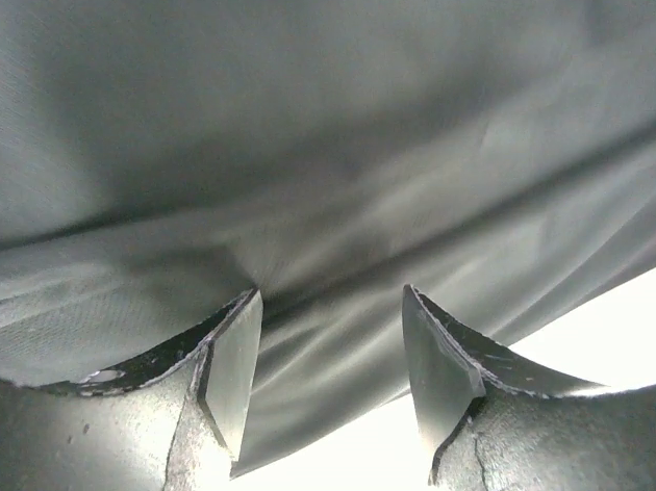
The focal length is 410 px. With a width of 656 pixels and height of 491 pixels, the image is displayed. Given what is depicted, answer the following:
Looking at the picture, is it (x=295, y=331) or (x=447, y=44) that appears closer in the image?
(x=447, y=44)

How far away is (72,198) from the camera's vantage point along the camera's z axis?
0.357 ft

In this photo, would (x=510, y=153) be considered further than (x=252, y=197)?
Yes

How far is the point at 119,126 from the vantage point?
10.2 cm

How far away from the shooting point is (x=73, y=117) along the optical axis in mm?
97

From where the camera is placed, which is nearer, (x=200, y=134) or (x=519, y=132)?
(x=200, y=134)

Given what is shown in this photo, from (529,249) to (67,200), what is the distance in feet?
0.608

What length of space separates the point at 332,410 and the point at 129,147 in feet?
0.558

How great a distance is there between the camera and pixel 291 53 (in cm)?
10.4

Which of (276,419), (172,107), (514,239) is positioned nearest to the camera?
(172,107)

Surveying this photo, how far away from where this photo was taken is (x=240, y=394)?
0.114 m

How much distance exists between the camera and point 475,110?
0.439 ft

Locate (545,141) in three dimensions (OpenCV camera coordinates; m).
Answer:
(0.084, -0.040, 0.155)

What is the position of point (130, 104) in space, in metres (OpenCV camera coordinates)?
(-0.048, -0.034, 0.099)

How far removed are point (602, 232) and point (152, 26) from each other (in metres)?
0.214

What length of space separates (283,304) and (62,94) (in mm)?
97

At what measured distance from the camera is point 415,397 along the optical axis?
4.78 inches

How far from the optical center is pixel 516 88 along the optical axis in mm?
134

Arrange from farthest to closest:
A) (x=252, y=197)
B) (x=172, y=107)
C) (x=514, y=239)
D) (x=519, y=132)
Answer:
1. (x=514, y=239)
2. (x=519, y=132)
3. (x=252, y=197)
4. (x=172, y=107)

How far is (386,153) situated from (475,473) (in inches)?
3.65

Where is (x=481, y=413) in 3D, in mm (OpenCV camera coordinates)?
(26, 28, 68)

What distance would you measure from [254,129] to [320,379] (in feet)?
0.423

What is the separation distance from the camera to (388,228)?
0.505 feet
